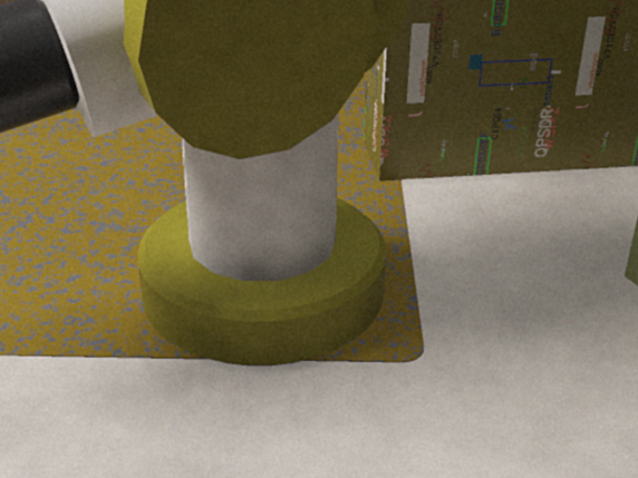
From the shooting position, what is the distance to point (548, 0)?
0.577 metres

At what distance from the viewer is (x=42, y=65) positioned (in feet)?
1.203

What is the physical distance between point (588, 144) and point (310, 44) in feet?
1.059

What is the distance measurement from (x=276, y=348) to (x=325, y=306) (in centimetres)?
3.2

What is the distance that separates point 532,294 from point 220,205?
189 mm

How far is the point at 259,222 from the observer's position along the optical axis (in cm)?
44.8

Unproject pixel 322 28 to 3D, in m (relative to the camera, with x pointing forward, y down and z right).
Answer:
(0.375, -0.086, 0.002)

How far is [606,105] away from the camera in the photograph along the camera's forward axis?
62.3 centimetres

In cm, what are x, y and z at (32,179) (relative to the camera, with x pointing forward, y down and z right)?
(62.6, -4.0, -19.4)

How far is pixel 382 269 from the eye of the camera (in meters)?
0.484

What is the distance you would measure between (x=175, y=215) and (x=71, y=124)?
22.4 centimetres

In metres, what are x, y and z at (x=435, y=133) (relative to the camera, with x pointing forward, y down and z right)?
(0.616, -0.071, 0.078)

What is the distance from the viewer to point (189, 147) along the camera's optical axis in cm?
44.7

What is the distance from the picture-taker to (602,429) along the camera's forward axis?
430 mm

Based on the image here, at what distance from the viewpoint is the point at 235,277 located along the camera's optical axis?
1.533 ft

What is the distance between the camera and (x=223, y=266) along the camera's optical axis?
1.532ft

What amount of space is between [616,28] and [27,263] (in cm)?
39.6
